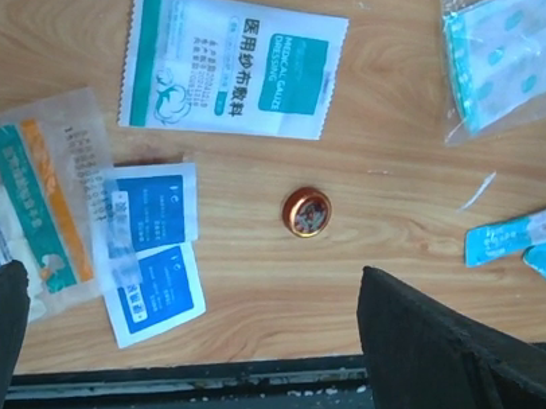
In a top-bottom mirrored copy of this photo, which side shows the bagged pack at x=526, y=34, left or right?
Right.
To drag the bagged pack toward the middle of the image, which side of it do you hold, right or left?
Left.
